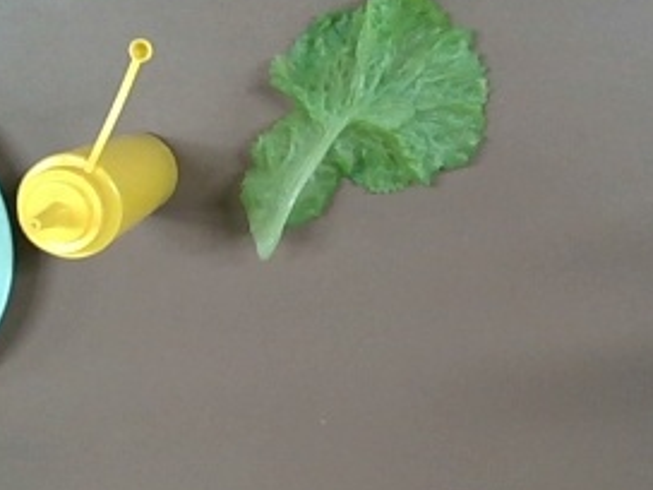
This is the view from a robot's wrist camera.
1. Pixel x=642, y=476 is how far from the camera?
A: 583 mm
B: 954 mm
A
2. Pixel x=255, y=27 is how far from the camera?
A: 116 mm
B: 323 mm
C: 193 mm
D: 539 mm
D
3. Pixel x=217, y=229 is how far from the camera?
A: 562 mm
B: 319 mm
A
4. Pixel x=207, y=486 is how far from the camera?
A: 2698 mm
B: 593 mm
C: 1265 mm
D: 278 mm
B
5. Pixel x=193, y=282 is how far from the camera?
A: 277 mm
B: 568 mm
B
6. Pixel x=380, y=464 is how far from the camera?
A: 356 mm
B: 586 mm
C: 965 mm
B
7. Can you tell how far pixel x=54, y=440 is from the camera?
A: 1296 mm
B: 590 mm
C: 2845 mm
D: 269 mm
B
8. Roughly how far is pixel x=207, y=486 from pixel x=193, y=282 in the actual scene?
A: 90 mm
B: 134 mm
B
